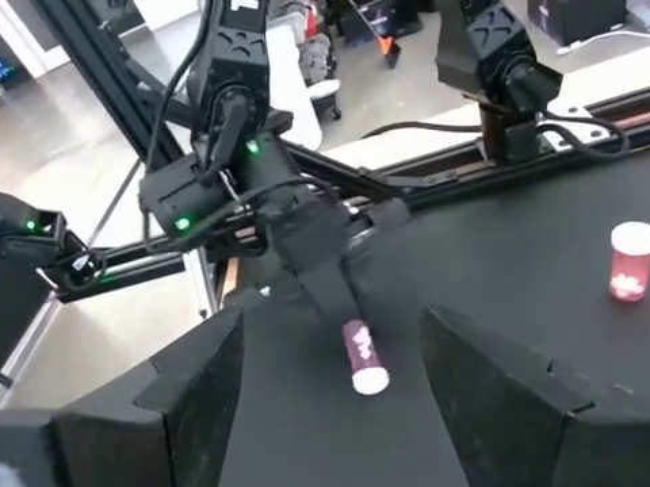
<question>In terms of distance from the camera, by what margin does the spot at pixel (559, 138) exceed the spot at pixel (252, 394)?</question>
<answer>Approximately 7.5 cm</answer>
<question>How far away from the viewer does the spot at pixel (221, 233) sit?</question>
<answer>Approximately 54.7 cm</answer>
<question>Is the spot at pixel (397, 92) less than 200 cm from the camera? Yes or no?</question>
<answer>No</answer>
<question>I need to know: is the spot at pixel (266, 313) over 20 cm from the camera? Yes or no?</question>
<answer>Yes</answer>
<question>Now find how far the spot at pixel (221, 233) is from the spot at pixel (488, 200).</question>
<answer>Approximately 31.3 cm</answer>
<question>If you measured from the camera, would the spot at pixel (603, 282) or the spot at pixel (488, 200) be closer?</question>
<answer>The spot at pixel (603, 282)</answer>
